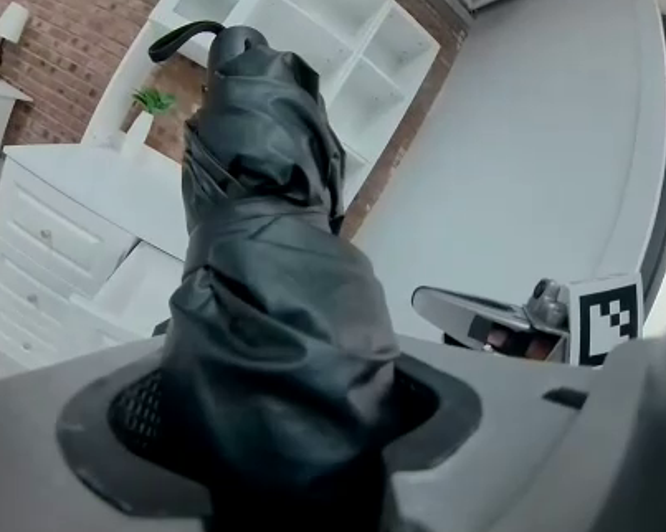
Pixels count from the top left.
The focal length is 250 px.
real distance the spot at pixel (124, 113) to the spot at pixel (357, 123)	107.3cm.
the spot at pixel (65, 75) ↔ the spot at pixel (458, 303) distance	158.3cm.
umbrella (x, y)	(270, 270)
